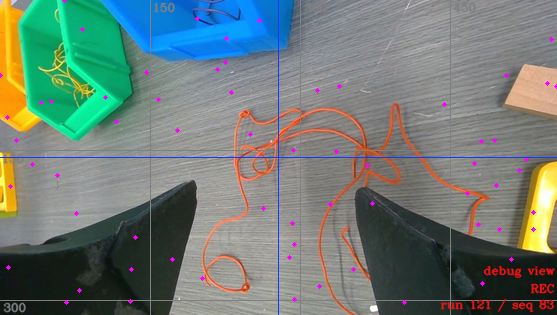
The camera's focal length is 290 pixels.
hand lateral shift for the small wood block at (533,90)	152 millimetres to the right
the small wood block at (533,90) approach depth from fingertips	55 millimetres
